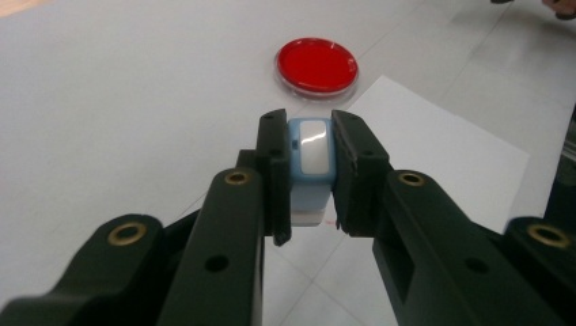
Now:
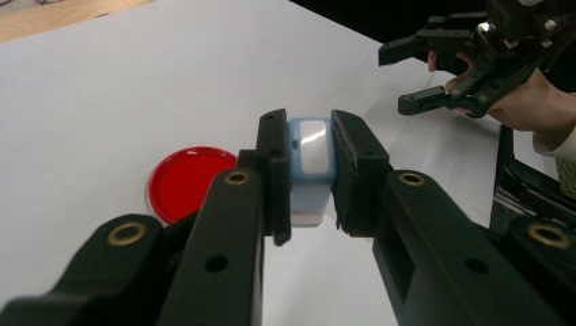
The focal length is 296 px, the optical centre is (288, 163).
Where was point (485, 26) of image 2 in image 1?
out of view
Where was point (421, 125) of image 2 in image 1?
[504, 35]
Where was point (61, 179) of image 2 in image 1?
[209, 60]
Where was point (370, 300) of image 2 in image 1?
[458, 154]
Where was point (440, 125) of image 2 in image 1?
[524, 35]
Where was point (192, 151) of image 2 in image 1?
[305, 40]
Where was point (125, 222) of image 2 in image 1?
on the gripper
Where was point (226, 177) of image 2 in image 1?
on the gripper
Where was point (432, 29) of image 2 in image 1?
out of view
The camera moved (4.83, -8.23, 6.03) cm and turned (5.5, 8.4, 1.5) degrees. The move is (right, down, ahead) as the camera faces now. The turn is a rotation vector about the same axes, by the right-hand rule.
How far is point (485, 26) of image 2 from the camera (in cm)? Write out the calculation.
In image 1: out of view, so can't triangulate
Depth by eye ≈ 27.9 cm
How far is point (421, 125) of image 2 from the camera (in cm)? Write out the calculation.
In image 1: (504, 35)
Lens distortion: small
Corrected for the turn = (504, 35) rotated by (-5.5, -8.4, -1.5) degrees = (435, 72)
Disparity in y = 72 - 125 = -53 px
Pixels from centre = 72 - 163 = -91 px
Depth = (focal length * move down - pixels from centre * move ahead) / disparity = (296 * (-8.23) - (-91) * 6.03) / (-53) = (-2436.08 - (-548.73)) / (-53) = -1887.35 / (-53) = 35.6 cm
